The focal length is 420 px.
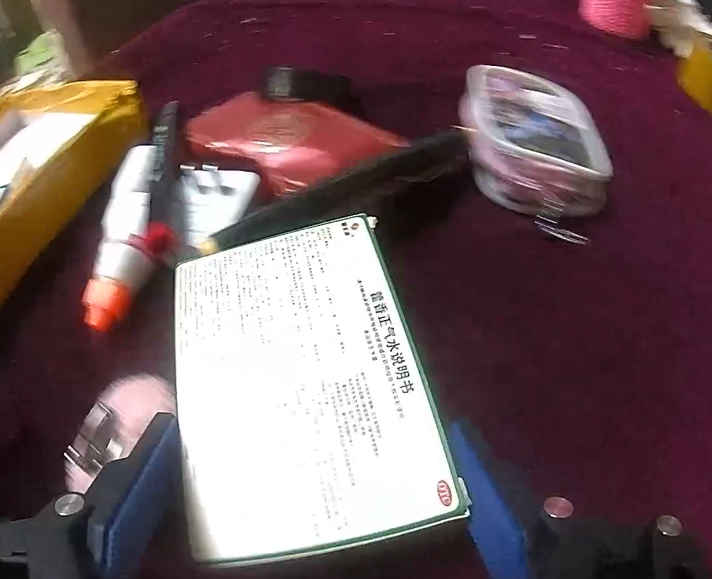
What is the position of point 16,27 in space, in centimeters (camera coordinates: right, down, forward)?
(-234.9, -194.8, 181.8)

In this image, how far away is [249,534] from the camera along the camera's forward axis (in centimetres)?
8.6

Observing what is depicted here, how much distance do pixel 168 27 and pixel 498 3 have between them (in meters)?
0.410

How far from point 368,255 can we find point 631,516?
0.135m

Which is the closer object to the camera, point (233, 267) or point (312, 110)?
point (233, 267)

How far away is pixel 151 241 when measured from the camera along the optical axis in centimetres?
16.2

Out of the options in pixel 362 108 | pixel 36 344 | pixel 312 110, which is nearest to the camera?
pixel 36 344

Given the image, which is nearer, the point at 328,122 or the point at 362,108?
the point at 328,122

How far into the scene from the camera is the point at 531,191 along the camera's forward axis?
172 millimetres

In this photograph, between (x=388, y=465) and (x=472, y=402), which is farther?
(x=472, y=402)

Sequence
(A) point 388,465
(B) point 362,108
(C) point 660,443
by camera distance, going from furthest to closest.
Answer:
(B) point 362,108
(C) point 660,443
(A) point 388,465

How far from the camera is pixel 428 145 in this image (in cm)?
18.6

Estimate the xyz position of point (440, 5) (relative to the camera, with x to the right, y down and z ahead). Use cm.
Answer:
(9.8, -30.4, 37.2)

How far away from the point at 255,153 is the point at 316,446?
0.491ft

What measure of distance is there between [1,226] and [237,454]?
0.651 feet

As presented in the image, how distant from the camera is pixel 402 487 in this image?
92 mm

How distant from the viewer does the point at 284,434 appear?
4.00 inches

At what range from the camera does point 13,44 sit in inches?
73.50

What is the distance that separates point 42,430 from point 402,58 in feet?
1.123

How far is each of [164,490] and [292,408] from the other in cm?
4.0

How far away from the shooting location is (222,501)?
9.1cm

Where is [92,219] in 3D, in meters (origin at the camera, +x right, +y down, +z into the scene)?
(-0.162, -0.045, 0.222)

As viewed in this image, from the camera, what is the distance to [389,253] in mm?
185
